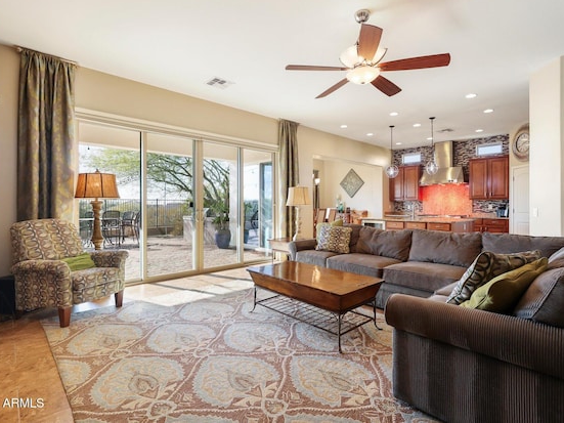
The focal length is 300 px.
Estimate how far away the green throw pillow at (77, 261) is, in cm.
331.2
